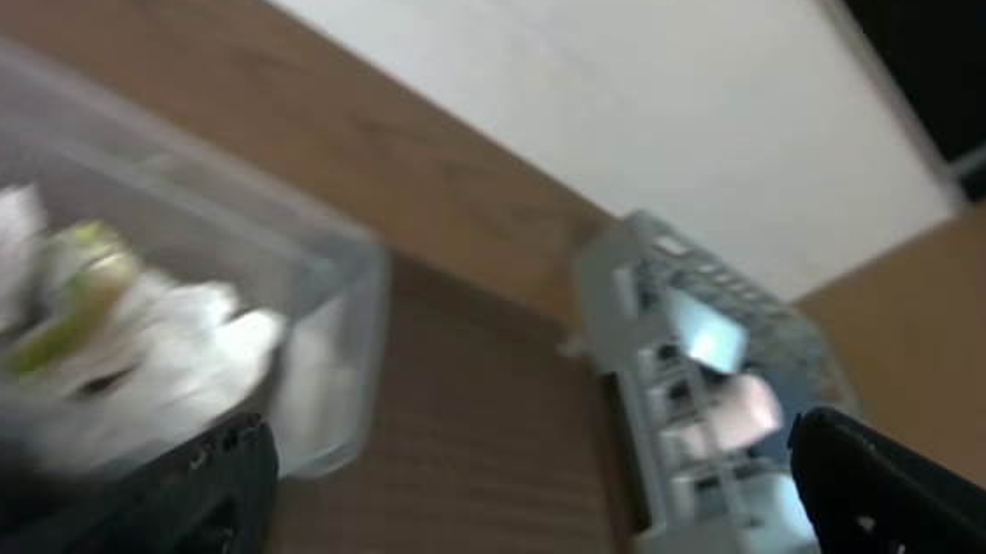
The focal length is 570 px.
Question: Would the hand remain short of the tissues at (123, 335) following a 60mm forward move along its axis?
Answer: yes

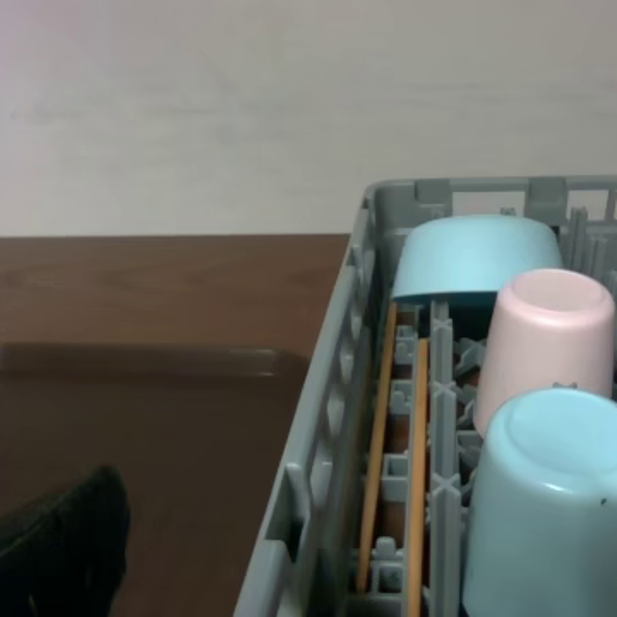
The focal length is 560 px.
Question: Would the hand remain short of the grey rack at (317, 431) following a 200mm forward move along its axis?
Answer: no

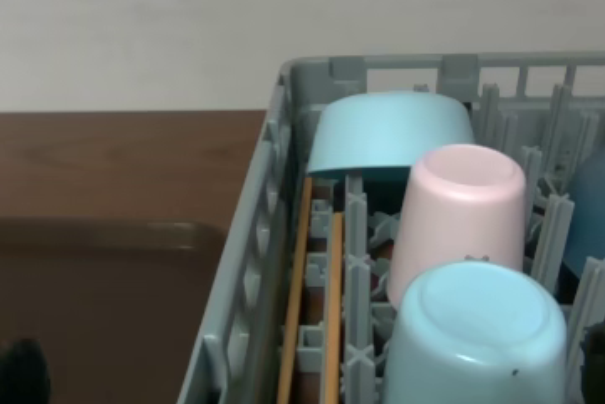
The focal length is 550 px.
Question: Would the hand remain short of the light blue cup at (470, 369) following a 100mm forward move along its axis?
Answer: no

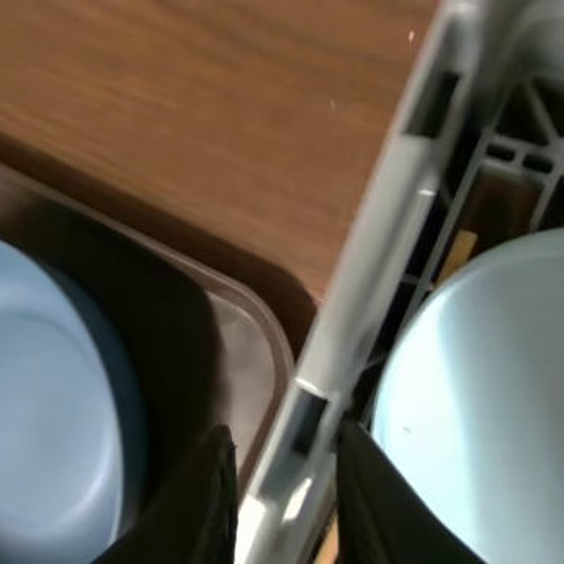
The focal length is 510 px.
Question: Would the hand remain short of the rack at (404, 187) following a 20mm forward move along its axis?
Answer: yes

